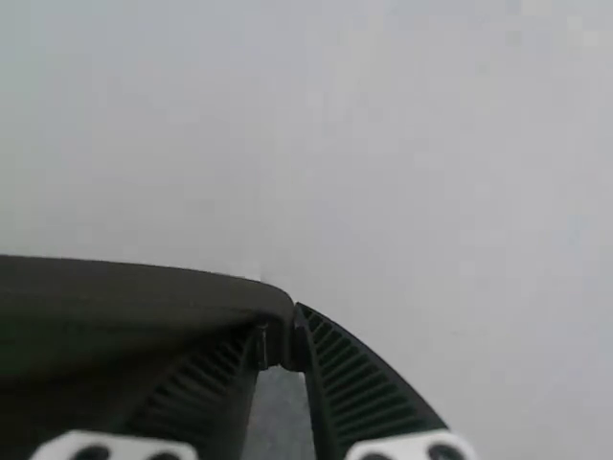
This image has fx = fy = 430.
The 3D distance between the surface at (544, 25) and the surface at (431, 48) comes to 0.07 metres.
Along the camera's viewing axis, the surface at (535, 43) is 0.26 metres out.
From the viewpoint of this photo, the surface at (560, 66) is 0.26 metres away.
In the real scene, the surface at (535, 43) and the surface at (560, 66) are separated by 0.02 metres, point to point.
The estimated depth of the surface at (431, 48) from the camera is 0.25 metres.
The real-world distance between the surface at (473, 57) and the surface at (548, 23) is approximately 0.05 metres.
